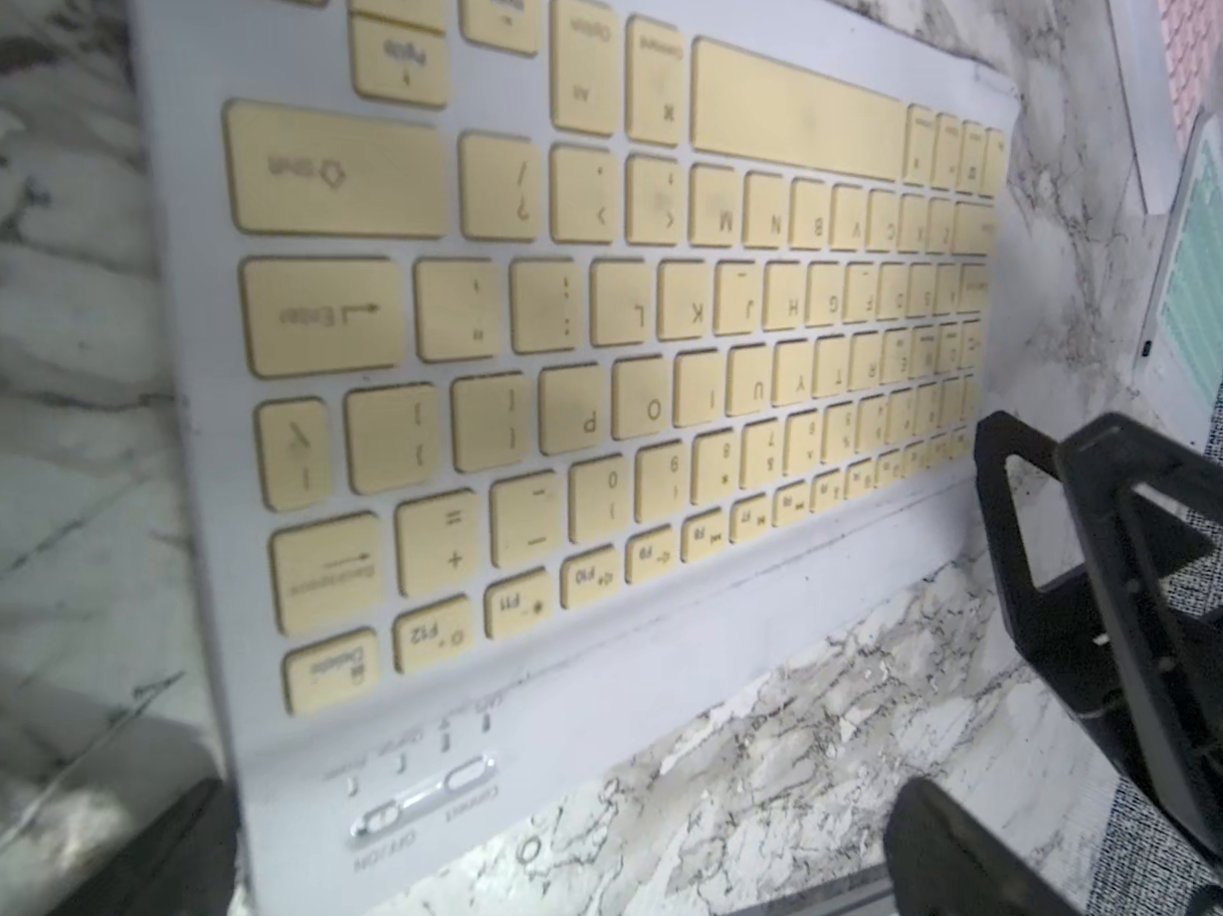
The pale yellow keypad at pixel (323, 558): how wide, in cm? 1.5 cm
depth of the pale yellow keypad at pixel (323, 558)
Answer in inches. 3.8 in
